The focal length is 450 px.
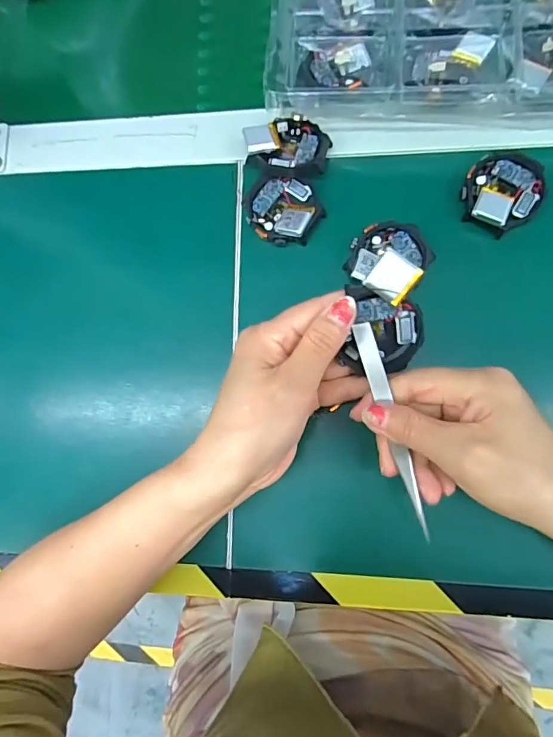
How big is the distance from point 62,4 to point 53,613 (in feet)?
1.570

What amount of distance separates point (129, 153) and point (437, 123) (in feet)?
0.735

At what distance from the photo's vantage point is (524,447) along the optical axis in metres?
0.207

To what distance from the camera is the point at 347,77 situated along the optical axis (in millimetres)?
303

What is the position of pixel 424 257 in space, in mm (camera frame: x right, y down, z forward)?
(97, -73, 294)

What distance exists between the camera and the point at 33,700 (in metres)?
0.234

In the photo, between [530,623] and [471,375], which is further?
[530,623]

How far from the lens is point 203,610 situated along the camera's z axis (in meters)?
0.460

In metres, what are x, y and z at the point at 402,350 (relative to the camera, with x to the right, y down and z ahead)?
(0.071, -0.010, 0.251)

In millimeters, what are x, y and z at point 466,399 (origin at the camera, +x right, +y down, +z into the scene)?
(93, 15, 221)

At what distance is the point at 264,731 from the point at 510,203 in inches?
13.75

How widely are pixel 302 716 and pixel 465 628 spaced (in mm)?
237

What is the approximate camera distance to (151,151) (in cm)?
33.7

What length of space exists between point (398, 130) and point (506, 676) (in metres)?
0.475

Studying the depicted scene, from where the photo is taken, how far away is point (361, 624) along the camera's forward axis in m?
0.396

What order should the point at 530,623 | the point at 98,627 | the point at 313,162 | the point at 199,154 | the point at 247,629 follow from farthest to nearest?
the point at 530,623
the point at 247,629
the point at 199,154
the point at 313,162
the point at 98,627

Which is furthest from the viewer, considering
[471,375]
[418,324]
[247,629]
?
[247,629]

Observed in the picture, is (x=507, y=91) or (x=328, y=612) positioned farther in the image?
(x=328, y=612)

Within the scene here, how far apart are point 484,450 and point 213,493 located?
130 millimetres

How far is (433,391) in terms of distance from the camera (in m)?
0.233

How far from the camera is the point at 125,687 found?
1.022 meters

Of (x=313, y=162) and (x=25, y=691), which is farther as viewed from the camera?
(x=313, y=162)

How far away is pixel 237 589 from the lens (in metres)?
0.290
